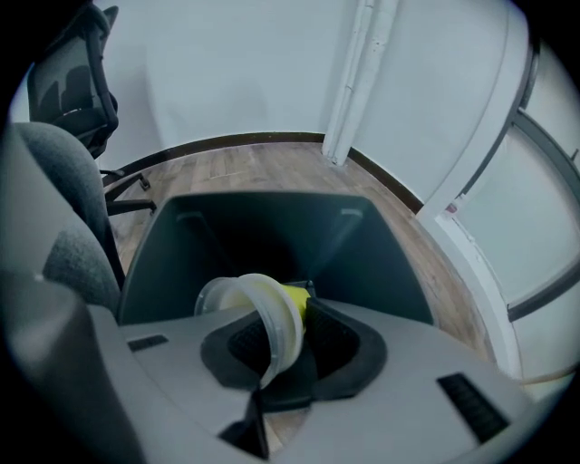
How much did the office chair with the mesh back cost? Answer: Can't tell from the photo.
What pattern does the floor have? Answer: The floor has a wood-grain plank pattern.
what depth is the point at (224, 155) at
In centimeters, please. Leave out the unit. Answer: 80.4
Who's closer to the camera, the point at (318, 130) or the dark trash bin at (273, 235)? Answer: dark trash bin at (273, 235)
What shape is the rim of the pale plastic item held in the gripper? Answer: Round, like a ring.
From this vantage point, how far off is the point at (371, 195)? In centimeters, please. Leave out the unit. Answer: 71.3
